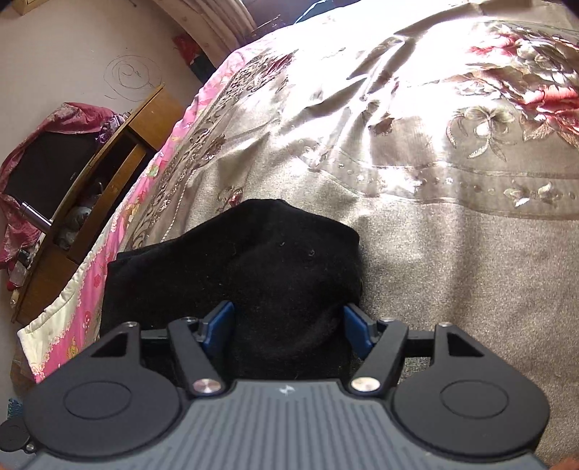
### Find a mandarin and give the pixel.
Mandarin not found

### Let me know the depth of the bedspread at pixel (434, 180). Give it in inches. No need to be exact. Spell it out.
Six inches

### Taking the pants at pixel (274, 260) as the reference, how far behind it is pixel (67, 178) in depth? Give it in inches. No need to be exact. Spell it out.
Thirty-seven inches

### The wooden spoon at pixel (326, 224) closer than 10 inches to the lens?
Wooden spoon not found

